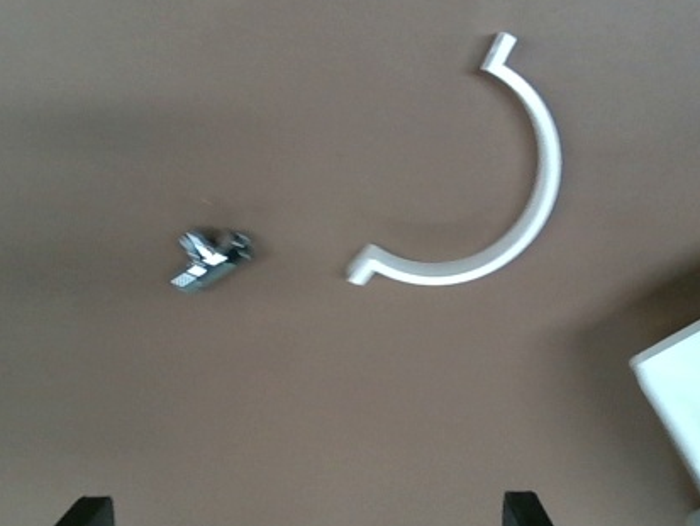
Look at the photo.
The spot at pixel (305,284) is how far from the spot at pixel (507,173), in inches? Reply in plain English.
Going straight from the spot at pixel (507,173) to the spot at pixel (305,284) covers 6.5 in.
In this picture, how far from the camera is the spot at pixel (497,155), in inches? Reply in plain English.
The spot at pixel (497,155) is at a depth of 17.9 in.
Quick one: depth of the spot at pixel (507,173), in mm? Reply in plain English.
The spot at pixel (507,173) lies at roughly 458 mm from the camera.
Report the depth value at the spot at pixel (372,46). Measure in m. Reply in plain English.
From the lens, the spot at pixel (372,46) is about 0.429 m away.
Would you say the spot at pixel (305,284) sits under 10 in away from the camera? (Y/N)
N
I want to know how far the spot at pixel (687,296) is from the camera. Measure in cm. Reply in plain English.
The spot at pixel (687,296) lies at roughly 49.1 cm from the camera.
